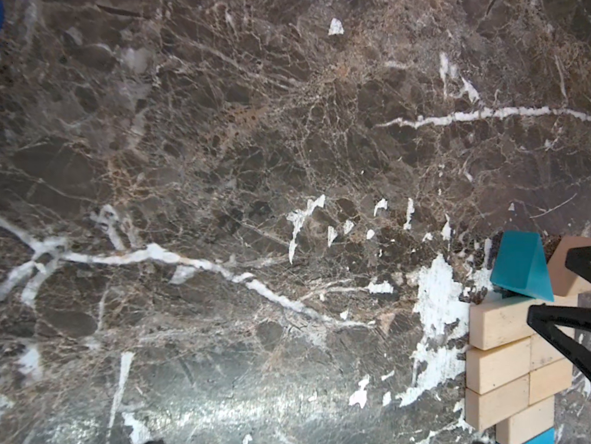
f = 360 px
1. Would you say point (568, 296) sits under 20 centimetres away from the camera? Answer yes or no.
no
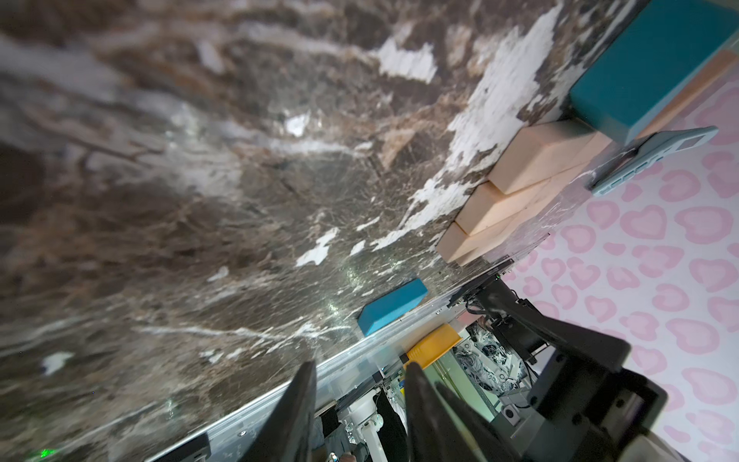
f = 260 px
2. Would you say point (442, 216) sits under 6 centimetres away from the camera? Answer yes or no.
no
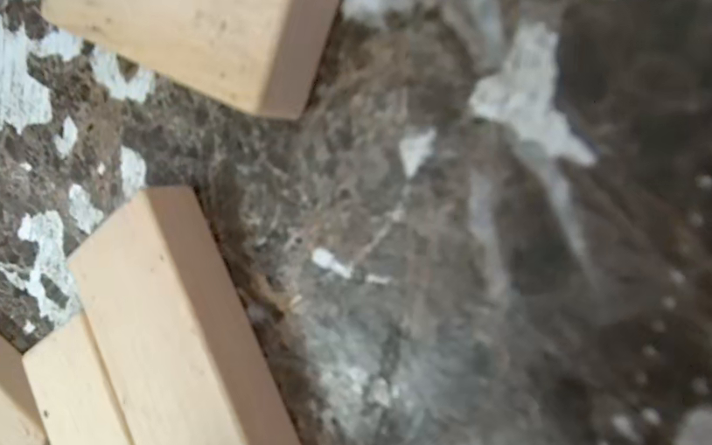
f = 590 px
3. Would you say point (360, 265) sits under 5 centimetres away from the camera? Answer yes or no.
no
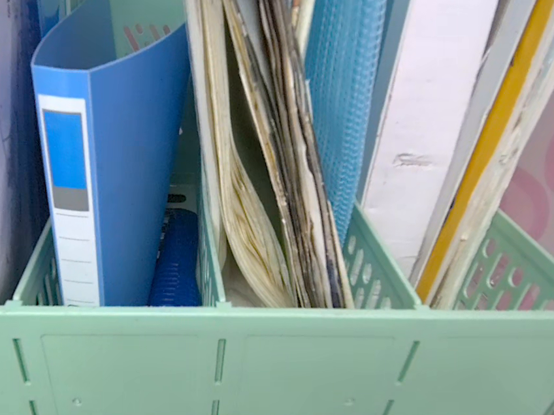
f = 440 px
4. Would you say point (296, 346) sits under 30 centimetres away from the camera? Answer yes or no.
yes
